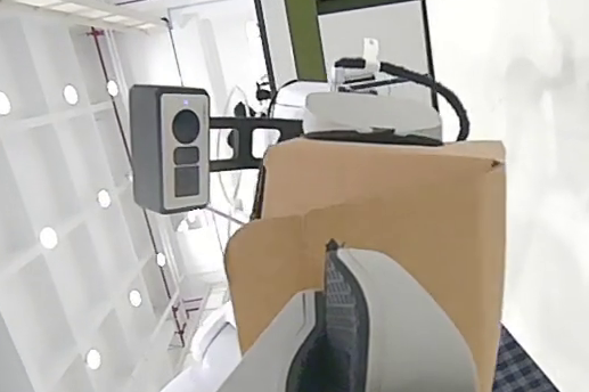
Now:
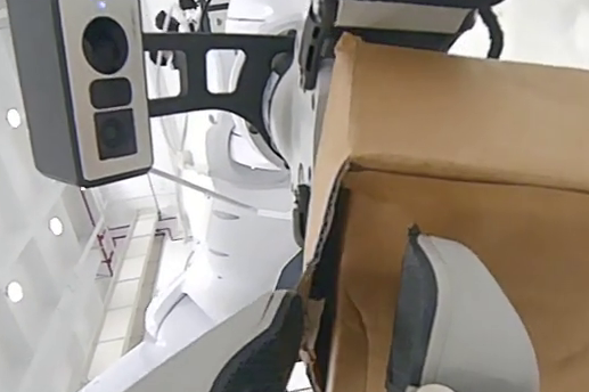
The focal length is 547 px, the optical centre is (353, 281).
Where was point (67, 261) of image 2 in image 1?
[143, 331]
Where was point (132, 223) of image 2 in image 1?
[205, 297]
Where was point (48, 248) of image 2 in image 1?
[126, 319]
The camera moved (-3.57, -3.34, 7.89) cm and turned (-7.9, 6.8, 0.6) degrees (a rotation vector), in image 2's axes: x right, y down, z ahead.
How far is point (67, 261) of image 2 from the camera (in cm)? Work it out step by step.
Same point in image 1: (143, 331)
Lens distortion: small
Corrected for the turn = (143, 331) rotated by (7.9, -6.8, -0.6) degrees = (66, 259)
Disparity in y = 259 − 261 = -2 px, too small to triangulate
Depth ≈ 621.4 cm
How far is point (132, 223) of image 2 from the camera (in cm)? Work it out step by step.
Same point in image 1: (205, 297)
Lens distortion: small
Corrected for the turn = (205, 297) rotated by (7.9, -6.8, -0.6) degrees = (131, 222)
Disparity in x = 131 − 132 = -1 px, too small to triangulate
Depth ≈ 666.8 cm
